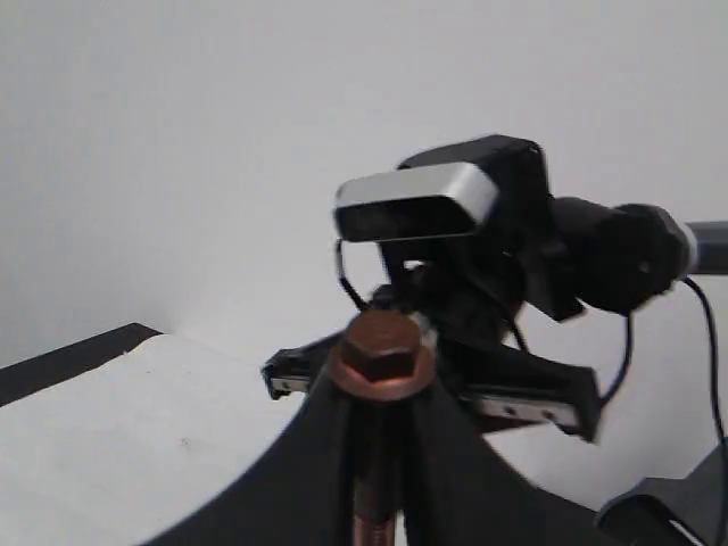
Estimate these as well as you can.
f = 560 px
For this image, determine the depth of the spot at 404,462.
approximately 9.9 cm
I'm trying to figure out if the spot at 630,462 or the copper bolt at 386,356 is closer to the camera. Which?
the copper bolt at 386,356
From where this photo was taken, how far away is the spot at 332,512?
approximately 6.7 cm
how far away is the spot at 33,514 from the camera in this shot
approximately 49.1 cm
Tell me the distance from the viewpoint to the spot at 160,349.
approximately 85.0 cm
